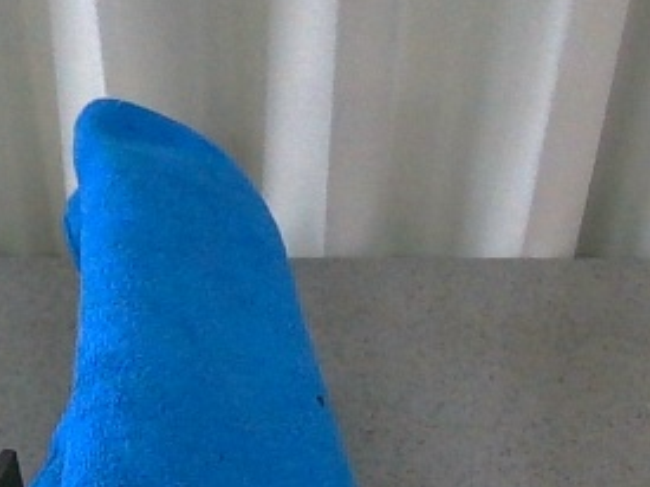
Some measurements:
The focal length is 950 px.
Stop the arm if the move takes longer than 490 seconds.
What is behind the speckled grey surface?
A pale, vertically folded or ribbed backdrop is behind the grey surface.
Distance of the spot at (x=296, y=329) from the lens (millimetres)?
approx. 410 mm
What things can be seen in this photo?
There is a blue cloth-like item, a speckled grey surface, a pale ribbed backdrop and a small dark bit at the bottom left corner.
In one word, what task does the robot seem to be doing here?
Unclear
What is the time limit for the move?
490 seconds
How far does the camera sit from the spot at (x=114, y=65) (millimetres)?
approx. 619 mm
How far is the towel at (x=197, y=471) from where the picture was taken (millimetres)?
approx. 318 mm
